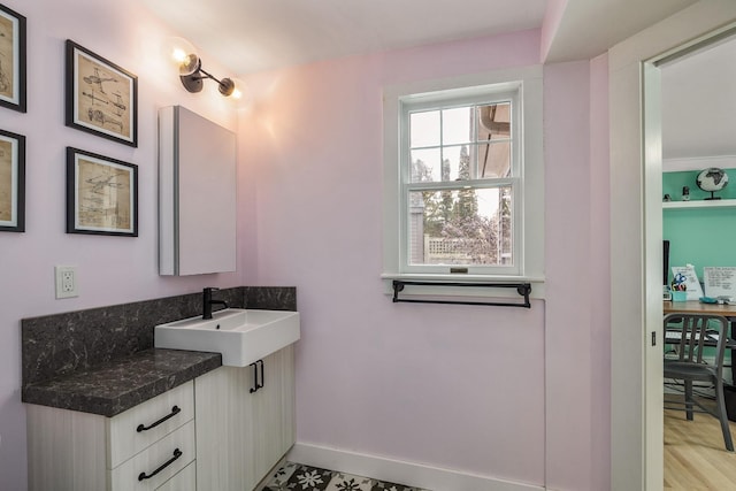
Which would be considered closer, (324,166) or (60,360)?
(60,360)

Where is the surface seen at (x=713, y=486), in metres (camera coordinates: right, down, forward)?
(2.00, 1.40, 1.98)

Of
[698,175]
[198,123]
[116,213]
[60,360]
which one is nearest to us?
[60,360]

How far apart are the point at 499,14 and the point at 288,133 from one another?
1.34 meters

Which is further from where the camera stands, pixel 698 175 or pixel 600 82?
pixel 698 175

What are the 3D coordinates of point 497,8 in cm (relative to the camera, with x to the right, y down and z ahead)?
(63, -115, 165)

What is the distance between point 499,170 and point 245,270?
1708 mm

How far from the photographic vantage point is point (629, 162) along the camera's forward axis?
5.12 feet

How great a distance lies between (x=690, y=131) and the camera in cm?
310

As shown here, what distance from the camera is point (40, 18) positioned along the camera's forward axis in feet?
4.06

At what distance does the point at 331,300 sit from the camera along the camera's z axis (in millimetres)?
2129

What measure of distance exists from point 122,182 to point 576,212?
2180 millimetres

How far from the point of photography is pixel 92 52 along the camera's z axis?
4.59 feet

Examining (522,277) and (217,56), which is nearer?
(522,277)

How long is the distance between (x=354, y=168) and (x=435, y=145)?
1.64 ft

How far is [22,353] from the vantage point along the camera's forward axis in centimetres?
116

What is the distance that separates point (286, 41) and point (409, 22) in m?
0.69

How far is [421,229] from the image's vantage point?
2057 mm

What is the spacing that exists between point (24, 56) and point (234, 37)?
3.20ft

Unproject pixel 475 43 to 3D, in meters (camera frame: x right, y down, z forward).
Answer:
(0.59, -1.11, 1.88)

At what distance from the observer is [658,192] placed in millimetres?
1551

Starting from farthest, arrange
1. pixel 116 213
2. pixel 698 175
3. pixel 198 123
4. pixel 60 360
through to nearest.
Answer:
pixel 698 175
pixel 198 123
pixel 116 213
pixel 60 360

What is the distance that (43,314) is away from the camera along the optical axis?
48.6 inches
